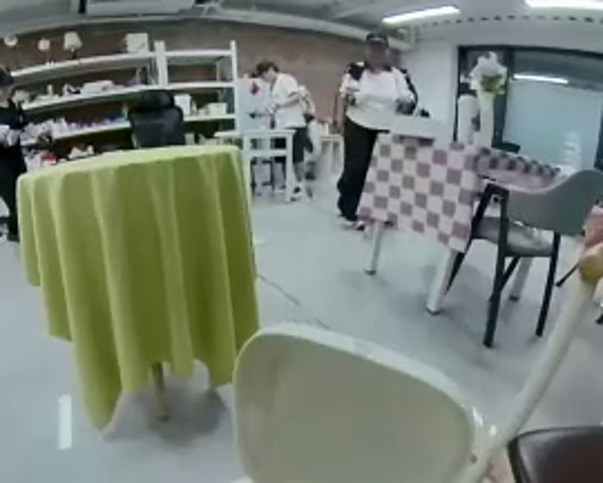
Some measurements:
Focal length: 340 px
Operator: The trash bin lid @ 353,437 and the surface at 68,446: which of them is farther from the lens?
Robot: From the camera's viewpoint, the farther of the trash bin lid @ 353,437 and the surface at 68,446 is the surface at 68,446.
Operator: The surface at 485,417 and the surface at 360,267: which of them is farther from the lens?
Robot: From the camera's viewpoint, the farther of the surface at 485,417 and the surface at 360,267 is the surface at 360,267.
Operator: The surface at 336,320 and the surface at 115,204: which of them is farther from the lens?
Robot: From the camera's viewpoint, the farther of the surface at 336,320 and the surface at 115,204 is the surface at 336,320.
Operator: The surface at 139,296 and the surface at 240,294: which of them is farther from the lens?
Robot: From the camera's viewpoint, the farther of the surface at 139,296 and the surface at 240,294 is the surface at 240,294.
